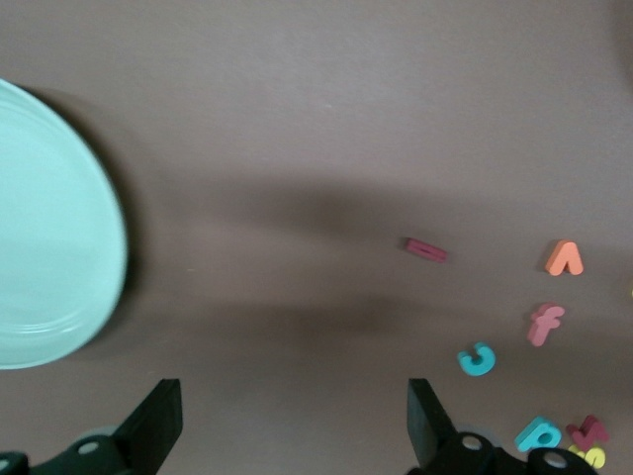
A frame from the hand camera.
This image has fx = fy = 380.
Is pixel (41, 196) more remote from the camera than pixel (569, 432)? Answer yes or no. Answer: No.
How far does pixel (128, 430) lie from the point of view of this shot? Roughly is fine. Write numbers in words. Answer: One hundred fourteen millimetres.
What's the camera's distance to pixel (439, 151)? Roughly is fine. Write numbers in words. Answer: Two hundred forty-eight millimetres.
How far into the scene is pixel (604, 86), counting from the camera? Roughly is fine. Write numbers in words. Answer: Two hundred thirty-six millimetres.
